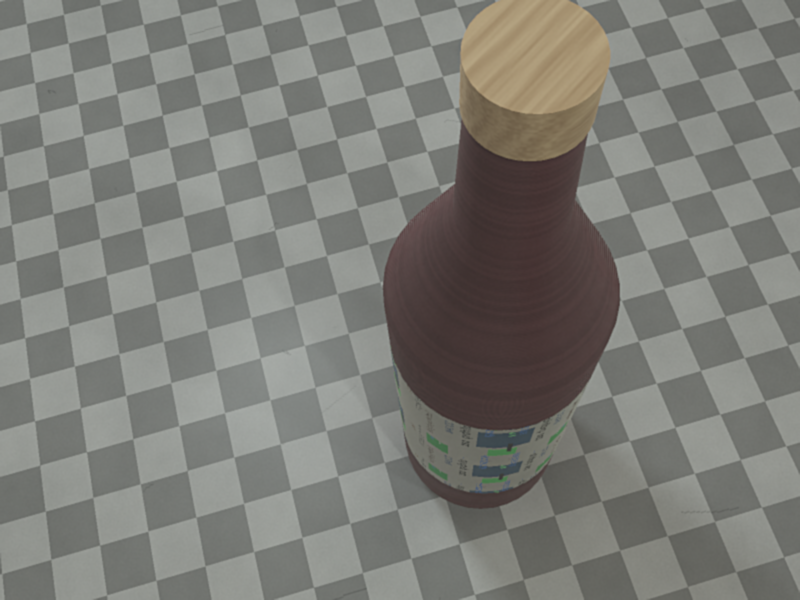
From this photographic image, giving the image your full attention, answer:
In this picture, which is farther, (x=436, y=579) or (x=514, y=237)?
(x=436, y=579)

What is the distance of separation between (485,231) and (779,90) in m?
0.386

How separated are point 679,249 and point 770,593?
183 millimetres

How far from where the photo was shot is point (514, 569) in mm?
427

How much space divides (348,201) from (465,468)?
0.671 feet

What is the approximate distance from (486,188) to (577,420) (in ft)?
0.902

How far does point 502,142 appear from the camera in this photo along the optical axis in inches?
7.22

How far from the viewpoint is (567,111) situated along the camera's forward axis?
0.173 metres

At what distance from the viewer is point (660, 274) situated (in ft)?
1.590

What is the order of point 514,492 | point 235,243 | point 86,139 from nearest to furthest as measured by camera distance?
point 514,492
point 235,243
point 86,139

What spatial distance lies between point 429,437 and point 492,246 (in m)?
0.137

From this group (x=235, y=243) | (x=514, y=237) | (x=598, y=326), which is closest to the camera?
(x=514, y=237)

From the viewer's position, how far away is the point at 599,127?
20.63 inches

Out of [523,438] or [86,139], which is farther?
[86,139]

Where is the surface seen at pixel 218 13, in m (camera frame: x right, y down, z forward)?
(-0.118, -0.186, 0.571)

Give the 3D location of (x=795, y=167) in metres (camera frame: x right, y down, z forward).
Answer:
(0.228, -0.076, 0.508)

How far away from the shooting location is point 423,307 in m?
0.259

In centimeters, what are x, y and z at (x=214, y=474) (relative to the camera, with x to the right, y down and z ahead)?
(-9.5, 8.9, 45.2)

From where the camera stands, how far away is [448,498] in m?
0.434

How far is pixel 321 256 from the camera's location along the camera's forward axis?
49.8 centimetres

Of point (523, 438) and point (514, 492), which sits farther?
point (514, 492)

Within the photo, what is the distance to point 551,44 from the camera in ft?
0.585

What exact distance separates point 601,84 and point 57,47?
485 millimetres
